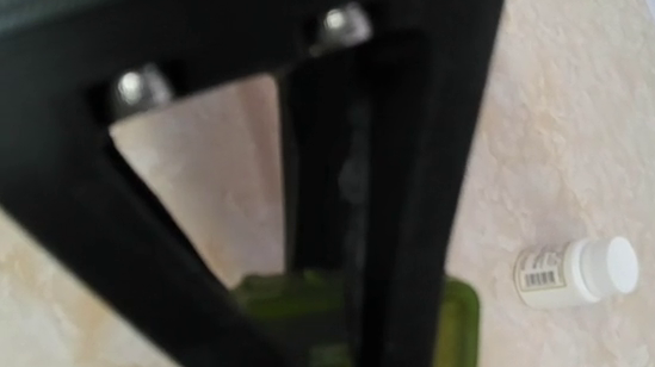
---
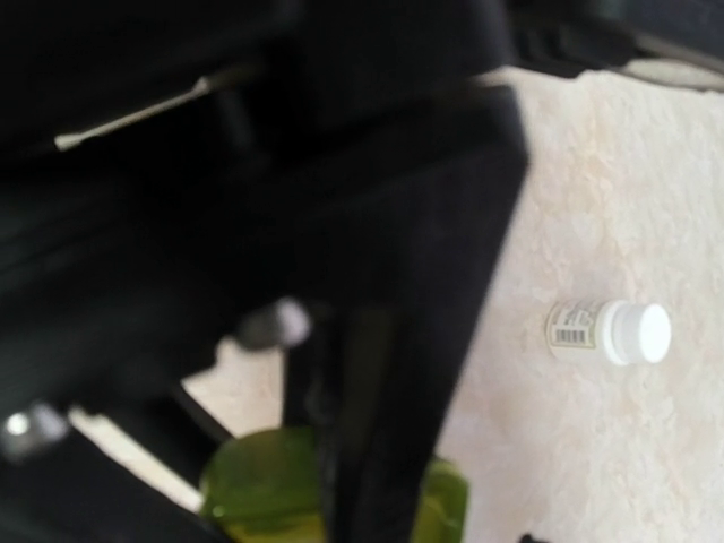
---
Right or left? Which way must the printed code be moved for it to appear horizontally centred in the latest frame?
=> Left.
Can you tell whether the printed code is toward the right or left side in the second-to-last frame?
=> Right.
